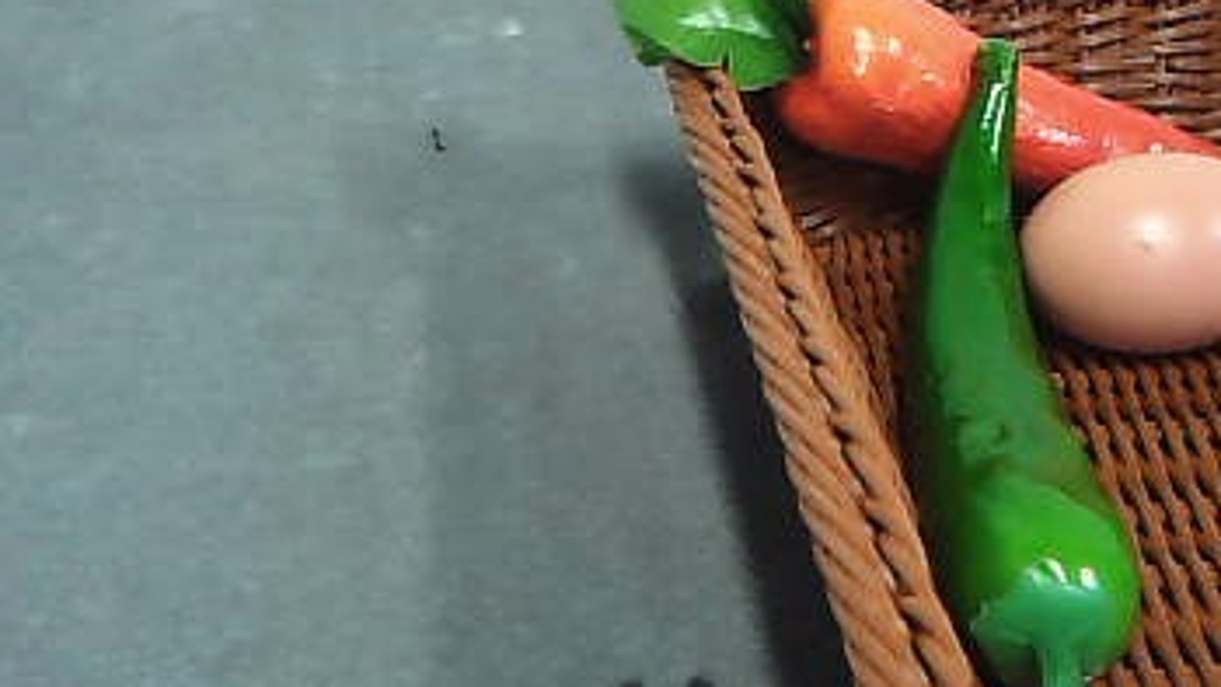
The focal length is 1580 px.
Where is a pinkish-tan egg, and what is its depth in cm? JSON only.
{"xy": [1156, 252], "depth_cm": 33.6}
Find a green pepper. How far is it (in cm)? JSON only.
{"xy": [1034, 552], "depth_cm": 25.1}
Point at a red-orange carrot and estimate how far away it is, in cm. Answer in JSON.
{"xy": [887, 81], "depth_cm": 36.6}
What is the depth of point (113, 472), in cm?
34.6
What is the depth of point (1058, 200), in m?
0.352
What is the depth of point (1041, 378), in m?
0.307
